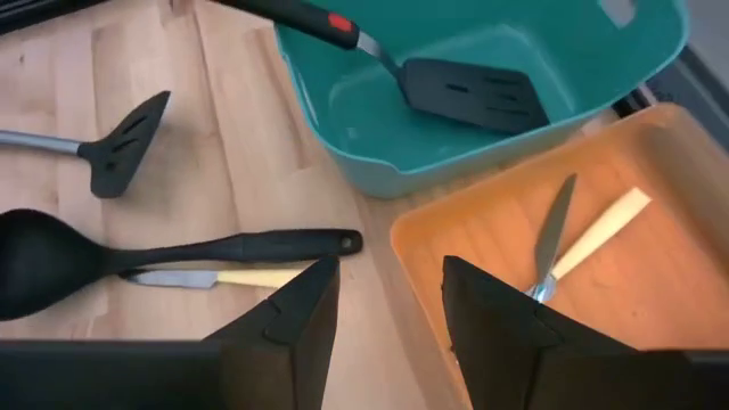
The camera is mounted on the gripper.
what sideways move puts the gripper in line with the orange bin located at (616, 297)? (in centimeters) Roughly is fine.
right: 20cm

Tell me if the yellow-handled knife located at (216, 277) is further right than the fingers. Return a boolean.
false

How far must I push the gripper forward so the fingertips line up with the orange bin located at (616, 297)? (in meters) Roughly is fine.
approximately 0.16m

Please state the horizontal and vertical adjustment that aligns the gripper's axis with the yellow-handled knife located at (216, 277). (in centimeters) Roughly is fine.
left: 15cm / down: 13cm

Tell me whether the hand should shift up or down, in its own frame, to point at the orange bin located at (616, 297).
down

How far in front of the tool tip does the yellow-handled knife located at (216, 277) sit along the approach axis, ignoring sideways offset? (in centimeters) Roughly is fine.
approximately 20cm

